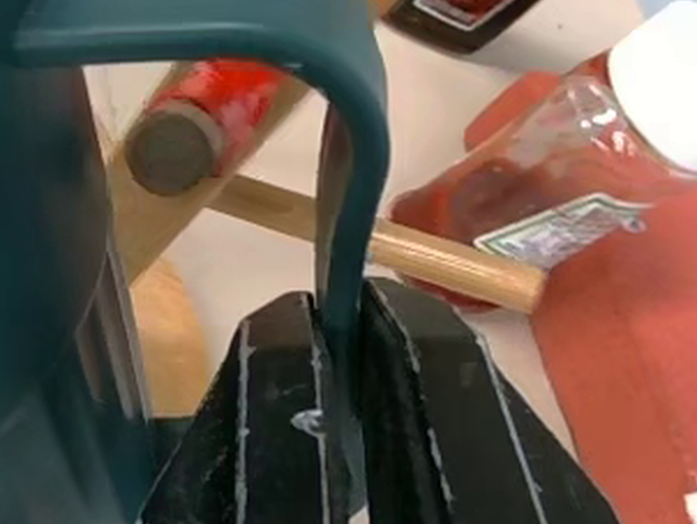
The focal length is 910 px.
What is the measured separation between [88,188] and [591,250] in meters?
0.273

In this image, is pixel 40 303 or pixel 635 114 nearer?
pixel 40 303

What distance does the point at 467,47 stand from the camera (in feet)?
1.321

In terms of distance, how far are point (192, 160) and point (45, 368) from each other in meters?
0.058

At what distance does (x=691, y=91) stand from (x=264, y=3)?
0.706 feet

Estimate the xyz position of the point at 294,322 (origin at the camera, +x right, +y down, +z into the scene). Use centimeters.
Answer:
(-0.5, 0.6, 8.6)

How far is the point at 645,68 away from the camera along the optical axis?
26.2 centimetres

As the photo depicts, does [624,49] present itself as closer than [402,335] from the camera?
No

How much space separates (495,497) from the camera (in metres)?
0.066

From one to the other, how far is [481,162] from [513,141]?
0.013m

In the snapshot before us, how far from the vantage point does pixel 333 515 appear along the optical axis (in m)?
0.064

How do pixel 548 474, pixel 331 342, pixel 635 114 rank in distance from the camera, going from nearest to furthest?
pixel 548 474 < pixel 331 342 < pixel 635 114

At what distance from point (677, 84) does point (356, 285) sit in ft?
0.658

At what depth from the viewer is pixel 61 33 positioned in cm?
6.5

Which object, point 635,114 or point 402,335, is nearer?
point 402,335

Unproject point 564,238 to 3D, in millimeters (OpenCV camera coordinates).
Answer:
(66, -7, 291)

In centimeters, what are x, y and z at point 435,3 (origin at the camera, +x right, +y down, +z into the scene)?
(3.5, -10.7, 37.9)

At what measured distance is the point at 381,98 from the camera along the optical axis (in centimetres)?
7.4

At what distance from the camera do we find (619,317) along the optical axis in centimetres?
32.4

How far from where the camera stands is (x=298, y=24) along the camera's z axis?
6.9 cm

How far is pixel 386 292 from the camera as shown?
0.092 metres

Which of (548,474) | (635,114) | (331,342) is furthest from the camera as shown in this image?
(635,114)

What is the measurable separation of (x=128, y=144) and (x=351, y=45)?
7.8 cm
